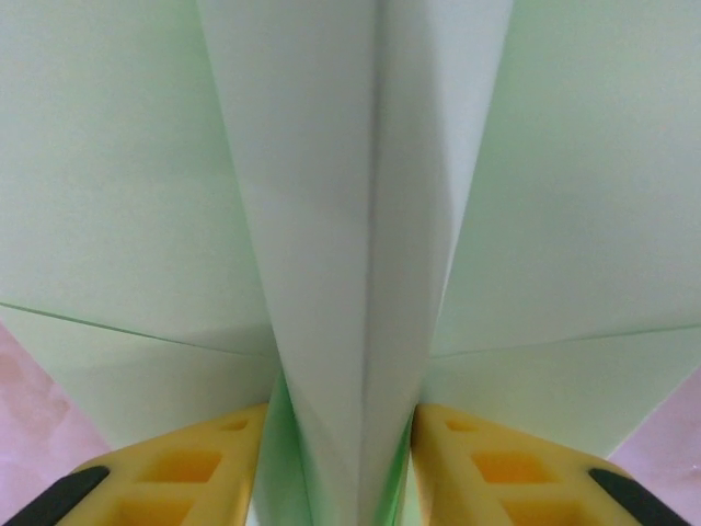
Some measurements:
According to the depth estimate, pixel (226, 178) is 8 cm from the camera.
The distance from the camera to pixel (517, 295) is 8 cm.
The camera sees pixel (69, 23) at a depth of 7 cm.
